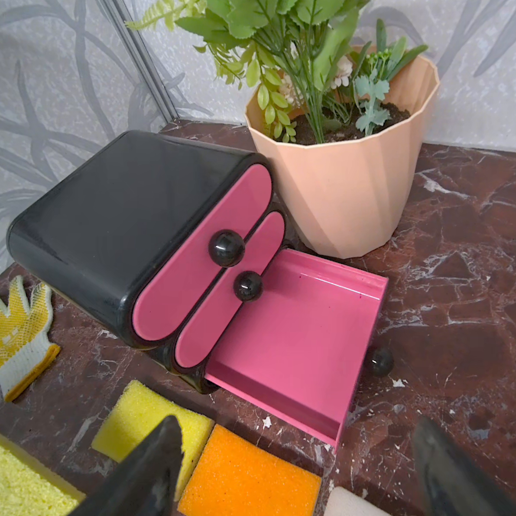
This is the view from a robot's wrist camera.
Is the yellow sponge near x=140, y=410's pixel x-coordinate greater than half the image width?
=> no
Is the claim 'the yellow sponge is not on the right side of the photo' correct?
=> yes
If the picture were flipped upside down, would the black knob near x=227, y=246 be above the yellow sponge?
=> no
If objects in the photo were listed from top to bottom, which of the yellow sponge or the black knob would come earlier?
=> the black knob
